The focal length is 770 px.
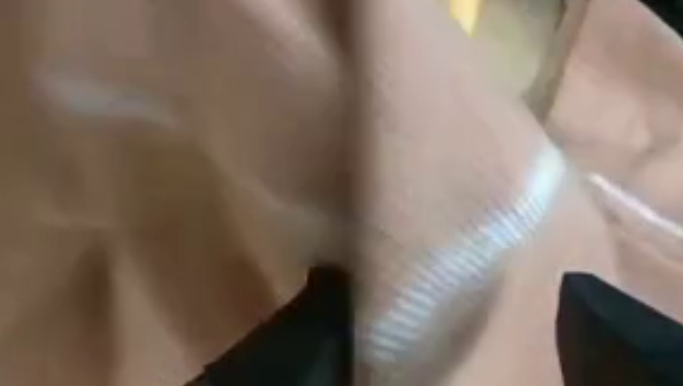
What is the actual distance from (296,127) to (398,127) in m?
0.017

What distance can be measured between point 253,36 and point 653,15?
13.46 inches

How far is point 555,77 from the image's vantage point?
398 mm

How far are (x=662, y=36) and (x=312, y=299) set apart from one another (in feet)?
1.193

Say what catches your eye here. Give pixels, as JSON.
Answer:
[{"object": "hanging towel", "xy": [127, 110]}]

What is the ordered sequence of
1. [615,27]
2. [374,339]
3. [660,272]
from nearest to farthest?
[374,339] < [660,272] < [615,27]

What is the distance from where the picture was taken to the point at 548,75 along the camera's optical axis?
0.400m

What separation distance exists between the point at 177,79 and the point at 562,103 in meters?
0.288

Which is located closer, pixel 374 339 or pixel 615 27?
pixel 374 339

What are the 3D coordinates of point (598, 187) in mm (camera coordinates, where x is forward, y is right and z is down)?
(346, 118, -3)

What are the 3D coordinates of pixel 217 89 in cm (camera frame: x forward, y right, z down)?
(12.7, -2.0, -1.7)

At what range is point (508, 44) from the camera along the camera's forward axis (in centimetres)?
41.1

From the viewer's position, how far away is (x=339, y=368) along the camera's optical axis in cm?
8.9

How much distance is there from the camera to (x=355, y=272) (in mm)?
105

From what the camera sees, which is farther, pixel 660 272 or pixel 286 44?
pixel 660 272

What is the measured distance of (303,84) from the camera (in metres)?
0.117

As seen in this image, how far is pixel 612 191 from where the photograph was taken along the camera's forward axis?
34.5 cm

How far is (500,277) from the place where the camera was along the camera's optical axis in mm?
117
